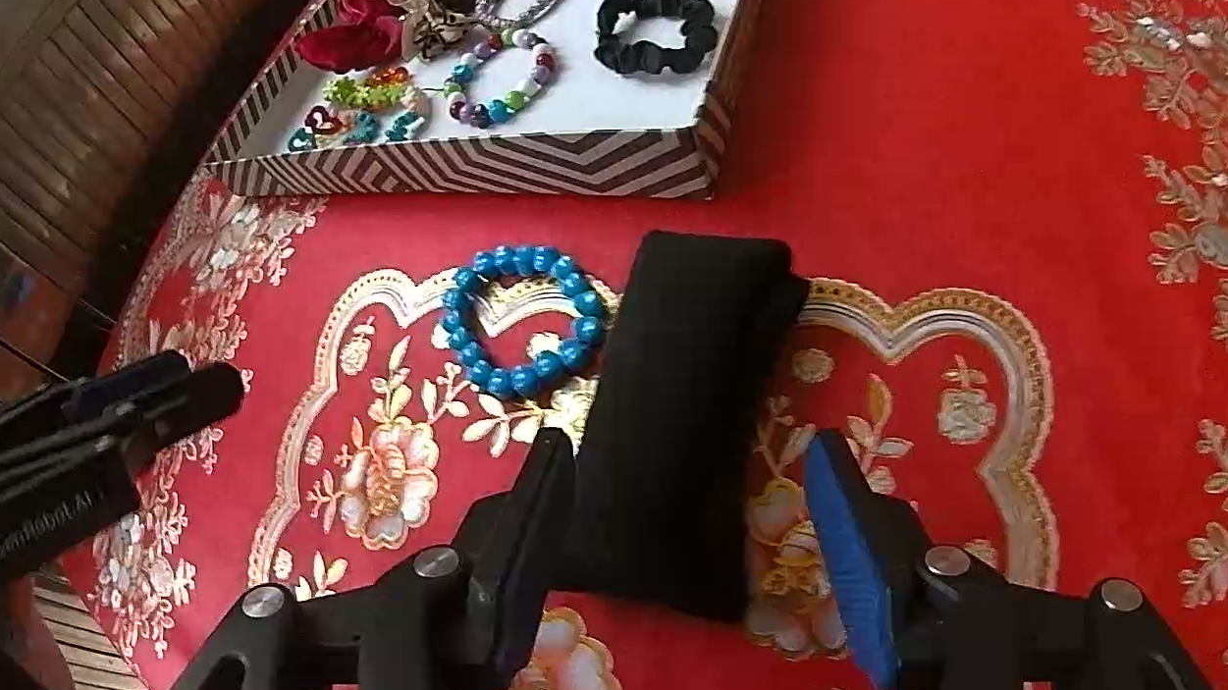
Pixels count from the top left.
Is the black velvet pouch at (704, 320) more than 0.9 in wide from edge to edge? Yes or no?
Yes
To get the red bow over to the black scrunchie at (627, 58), would it have to go right or left in the image?
Right
To get to the red bow in this view, which way must the black velvet pouch slide, left or right?
Left
Depth from the camera, the black velvet pouch as reference: is the black scrunchie closer or farther?
Farther
depth check: moving the red bow to the black velvet pouch, does it go closer to the camera or farther from it?
Closer
To head to the black scrunchie, should the black velvet pouch move down or up in the image?
Up
